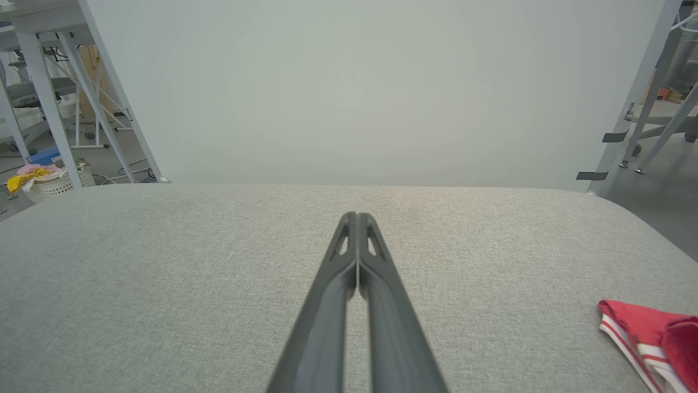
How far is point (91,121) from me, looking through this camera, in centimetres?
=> 223 centimetres
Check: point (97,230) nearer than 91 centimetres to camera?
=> yes
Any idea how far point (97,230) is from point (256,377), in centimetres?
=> 35 centimetres
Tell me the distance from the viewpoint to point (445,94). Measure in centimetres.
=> 56 centimetres
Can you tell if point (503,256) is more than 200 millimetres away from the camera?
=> yes
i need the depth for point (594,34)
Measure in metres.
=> 0.47 metres
